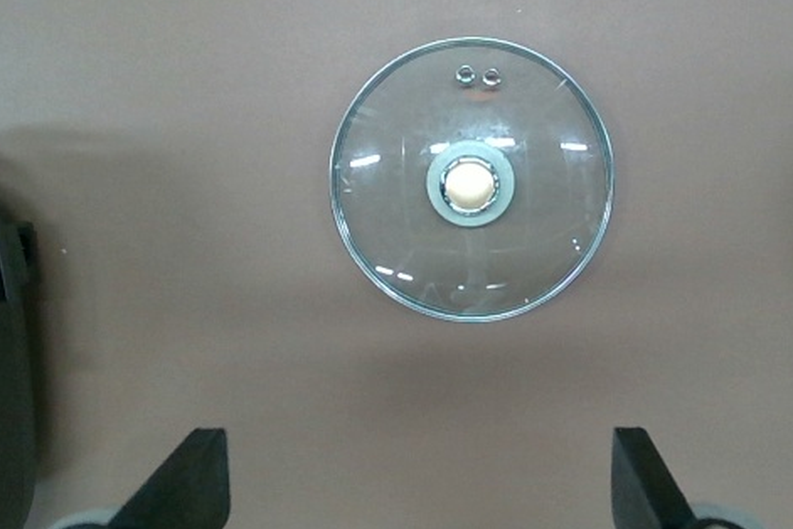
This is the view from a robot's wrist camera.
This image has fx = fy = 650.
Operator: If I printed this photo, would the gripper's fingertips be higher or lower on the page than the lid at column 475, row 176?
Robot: lower
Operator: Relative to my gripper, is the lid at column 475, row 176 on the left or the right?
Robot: right
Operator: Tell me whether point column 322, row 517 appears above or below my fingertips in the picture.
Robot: below
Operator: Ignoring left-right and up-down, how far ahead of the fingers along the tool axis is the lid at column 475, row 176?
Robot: 0.340m
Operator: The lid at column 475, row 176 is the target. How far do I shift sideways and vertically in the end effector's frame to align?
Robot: right by 0.019m / up by 0.048m
